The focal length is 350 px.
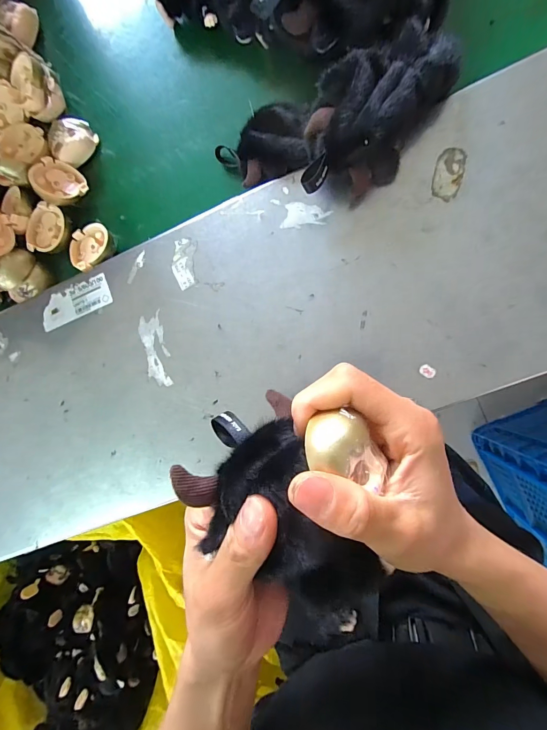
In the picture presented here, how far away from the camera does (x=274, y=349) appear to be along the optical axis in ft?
1.034

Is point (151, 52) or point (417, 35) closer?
point (417, 35)

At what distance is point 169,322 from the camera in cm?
33.5

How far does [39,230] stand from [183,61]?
0.232 metres

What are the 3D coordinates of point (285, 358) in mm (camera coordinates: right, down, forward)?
(11, -6, 313)

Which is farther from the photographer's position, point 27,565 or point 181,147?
point 27,565

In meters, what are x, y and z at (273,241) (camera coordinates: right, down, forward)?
(0.000, -0.111, 0.317)

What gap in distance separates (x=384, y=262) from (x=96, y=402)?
0.298 m

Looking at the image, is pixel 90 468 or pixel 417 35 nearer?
pixel 417 35

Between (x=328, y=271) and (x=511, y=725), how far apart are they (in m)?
0.339

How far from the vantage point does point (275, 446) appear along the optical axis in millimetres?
174

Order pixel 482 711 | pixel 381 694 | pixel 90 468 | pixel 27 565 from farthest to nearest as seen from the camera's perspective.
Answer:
1. pixel 27 565
2. pixel 90 468
3. pixel 381 694
4. pixel 482 711

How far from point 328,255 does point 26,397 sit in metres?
0.327

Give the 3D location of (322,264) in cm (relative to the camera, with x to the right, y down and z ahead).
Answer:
(4.3, -8.8, 30.9)

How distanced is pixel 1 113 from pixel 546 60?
523mm

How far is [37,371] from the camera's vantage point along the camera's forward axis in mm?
356

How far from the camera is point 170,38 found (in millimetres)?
366

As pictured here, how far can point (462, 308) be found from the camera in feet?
0.948

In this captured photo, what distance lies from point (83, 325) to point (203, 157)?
0.686ft

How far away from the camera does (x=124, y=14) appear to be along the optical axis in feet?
1.236

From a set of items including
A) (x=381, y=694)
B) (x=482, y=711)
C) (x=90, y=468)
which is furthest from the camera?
(x=90, y=468)

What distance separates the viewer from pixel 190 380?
1.078 feet

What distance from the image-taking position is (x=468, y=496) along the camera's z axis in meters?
0.440
